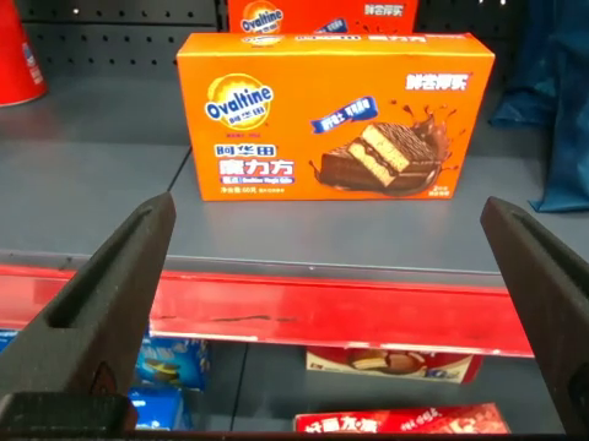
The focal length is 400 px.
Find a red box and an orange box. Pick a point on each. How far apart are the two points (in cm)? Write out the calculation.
Red box: at (477, 418), depth ≈ 49.2 cm
Orange box: at (333, 115), depth ≈ 25.1 cm
Gap across the image ≈ 36.8 cm
Depth gap = 49.2 - 25.1 = 24.1 cm
Distance = √(gap across the image² + depth gap²) = √(36.8² + 24.1²) = 44.0 cm
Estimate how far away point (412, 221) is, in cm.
27.9
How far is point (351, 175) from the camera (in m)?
0.283
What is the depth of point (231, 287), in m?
0.239
